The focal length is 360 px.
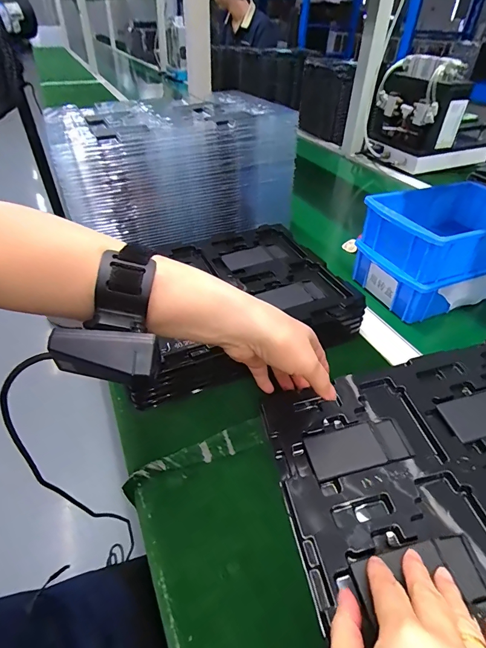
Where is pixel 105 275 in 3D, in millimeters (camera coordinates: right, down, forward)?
(-91, -32, 241)

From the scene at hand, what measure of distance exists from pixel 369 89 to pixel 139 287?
0.938 metres

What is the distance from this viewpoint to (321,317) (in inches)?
15.76

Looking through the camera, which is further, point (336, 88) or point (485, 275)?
point (336, 88)

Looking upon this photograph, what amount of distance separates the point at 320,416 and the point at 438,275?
233 millimetres

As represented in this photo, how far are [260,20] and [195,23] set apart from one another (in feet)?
5.219

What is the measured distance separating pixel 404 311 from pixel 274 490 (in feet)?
0.923

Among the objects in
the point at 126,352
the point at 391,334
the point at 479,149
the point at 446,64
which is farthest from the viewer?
the point at 479,149

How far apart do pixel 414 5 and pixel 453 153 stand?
1.845m

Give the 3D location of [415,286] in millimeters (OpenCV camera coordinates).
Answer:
(208, -45, 438)

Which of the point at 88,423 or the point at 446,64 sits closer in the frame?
the point at 446,64

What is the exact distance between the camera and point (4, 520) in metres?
1.132

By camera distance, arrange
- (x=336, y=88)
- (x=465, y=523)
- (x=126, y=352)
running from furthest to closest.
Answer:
(x=336, y=88) → (x=465, y=523) → (x=126, y=352)

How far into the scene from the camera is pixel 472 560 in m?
0.249

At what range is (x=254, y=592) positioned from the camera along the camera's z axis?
252 mm

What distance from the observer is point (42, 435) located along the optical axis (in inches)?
45.48

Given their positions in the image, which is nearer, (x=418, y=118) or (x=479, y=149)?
(x=418, y=118)

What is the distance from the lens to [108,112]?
52.4 centimetres

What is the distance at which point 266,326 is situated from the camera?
26.8 centimetres

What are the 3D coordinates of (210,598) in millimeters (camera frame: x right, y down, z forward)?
(-22, 187, 248)

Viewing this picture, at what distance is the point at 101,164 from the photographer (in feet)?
1.439

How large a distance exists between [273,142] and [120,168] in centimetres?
22.5

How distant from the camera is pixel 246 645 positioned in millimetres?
231
